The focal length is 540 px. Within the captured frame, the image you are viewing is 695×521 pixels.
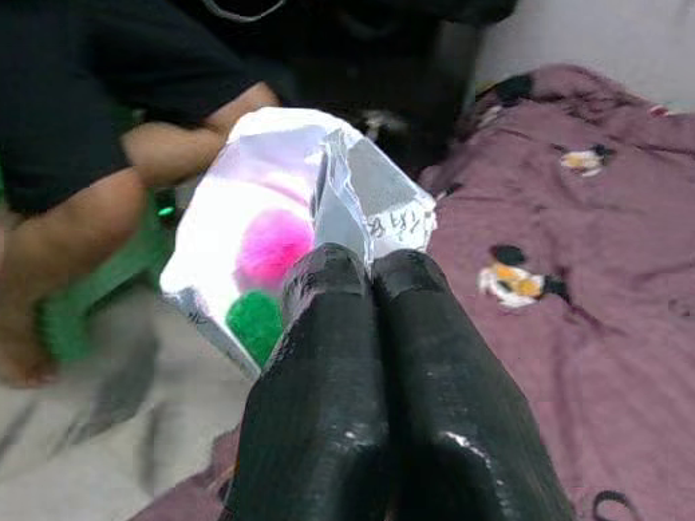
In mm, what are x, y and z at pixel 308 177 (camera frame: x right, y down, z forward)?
(-10, -20, 134)

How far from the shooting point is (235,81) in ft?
2.87

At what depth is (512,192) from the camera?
35.22 inches

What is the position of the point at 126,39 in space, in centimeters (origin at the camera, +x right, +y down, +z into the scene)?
(-34.7, -34.6, 83.1)

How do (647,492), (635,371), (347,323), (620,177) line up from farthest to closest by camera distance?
(620,177) > (635,371) > (647,492) > (347,323)

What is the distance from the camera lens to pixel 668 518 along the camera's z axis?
1.505 feet

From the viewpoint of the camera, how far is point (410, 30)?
0.98 metres

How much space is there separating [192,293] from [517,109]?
3.821ft

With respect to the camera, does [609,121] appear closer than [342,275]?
No

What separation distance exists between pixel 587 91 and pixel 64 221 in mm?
1046

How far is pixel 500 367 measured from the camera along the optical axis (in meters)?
0.07

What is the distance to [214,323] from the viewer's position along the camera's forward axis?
12.4cm

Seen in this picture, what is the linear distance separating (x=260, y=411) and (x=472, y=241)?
74.7 cm

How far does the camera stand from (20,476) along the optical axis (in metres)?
0.87

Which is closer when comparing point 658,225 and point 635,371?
point 635,371

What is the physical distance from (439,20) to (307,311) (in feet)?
3.28

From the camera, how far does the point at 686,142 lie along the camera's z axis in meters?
1.09

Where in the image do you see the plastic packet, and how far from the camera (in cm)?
(297, 218), 13.2 cm
